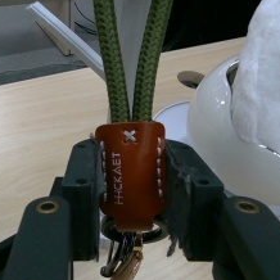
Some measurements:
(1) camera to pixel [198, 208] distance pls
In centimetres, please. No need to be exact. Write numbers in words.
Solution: eight centimetres
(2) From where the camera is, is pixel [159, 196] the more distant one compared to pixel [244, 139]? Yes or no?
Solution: no
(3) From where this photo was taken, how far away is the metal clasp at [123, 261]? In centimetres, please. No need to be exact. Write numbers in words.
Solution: ten centimetres
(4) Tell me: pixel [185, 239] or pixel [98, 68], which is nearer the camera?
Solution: pixel [185, 239]
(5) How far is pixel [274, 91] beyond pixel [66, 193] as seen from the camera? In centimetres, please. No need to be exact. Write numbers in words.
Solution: twelve centimetres
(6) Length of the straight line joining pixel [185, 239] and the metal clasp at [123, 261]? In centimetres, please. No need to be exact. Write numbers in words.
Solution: three centimetres
